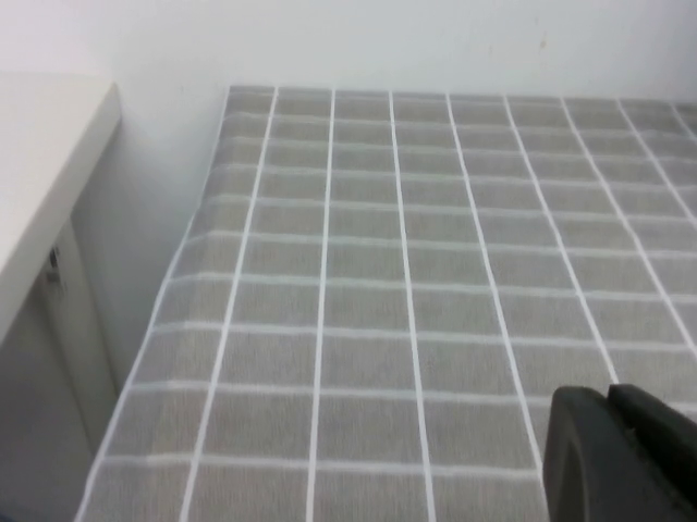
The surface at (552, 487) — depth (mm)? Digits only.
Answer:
110
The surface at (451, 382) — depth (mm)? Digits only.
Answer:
318
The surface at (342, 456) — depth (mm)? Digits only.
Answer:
280
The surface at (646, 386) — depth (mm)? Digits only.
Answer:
324
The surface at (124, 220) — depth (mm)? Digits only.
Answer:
634
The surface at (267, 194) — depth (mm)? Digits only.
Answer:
433
